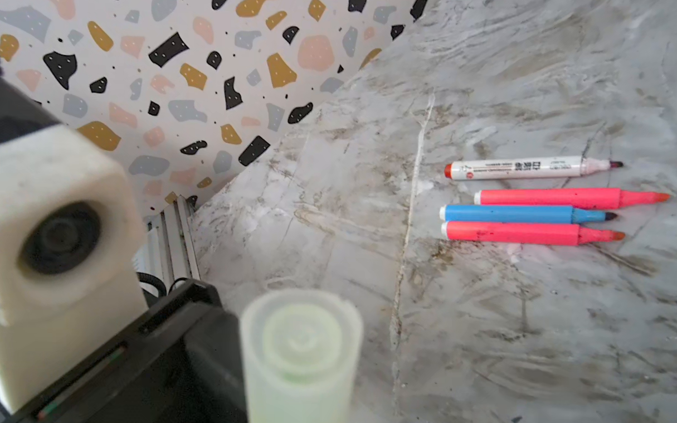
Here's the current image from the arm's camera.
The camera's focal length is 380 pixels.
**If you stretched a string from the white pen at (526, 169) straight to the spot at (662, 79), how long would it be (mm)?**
127

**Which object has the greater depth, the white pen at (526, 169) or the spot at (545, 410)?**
white pen at (526, 169)

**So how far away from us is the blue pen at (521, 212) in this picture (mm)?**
321

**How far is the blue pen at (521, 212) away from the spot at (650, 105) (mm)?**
136

